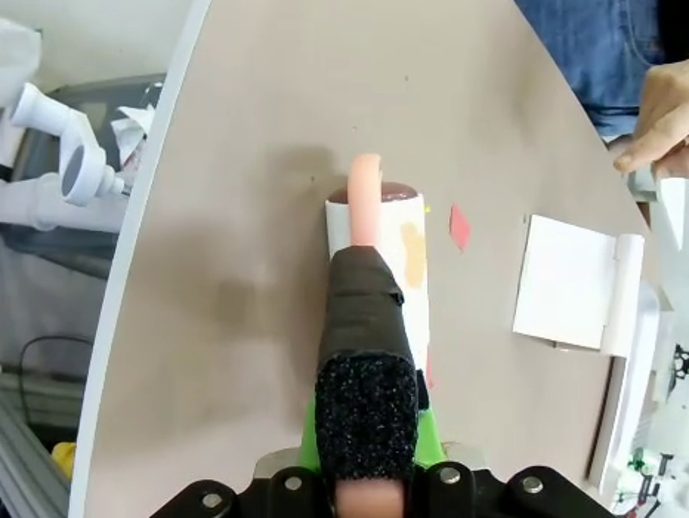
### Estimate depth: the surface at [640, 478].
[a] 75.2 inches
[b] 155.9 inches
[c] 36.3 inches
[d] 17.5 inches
a

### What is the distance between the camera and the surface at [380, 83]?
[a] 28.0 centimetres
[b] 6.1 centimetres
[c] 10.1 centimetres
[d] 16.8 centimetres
a

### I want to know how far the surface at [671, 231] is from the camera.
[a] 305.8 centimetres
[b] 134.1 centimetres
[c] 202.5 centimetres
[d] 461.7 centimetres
b

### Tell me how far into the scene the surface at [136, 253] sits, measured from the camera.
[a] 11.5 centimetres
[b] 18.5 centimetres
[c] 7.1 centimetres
b

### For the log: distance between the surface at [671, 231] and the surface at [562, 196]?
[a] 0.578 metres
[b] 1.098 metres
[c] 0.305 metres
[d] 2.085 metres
b

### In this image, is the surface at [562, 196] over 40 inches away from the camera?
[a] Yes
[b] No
b

